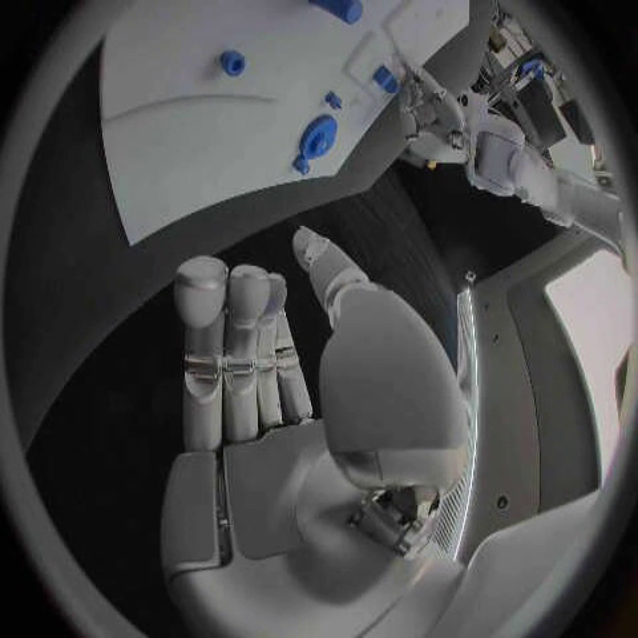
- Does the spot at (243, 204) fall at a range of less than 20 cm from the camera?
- no
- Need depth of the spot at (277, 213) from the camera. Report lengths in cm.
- ~35 cm
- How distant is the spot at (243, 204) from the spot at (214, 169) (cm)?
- ~10 cm
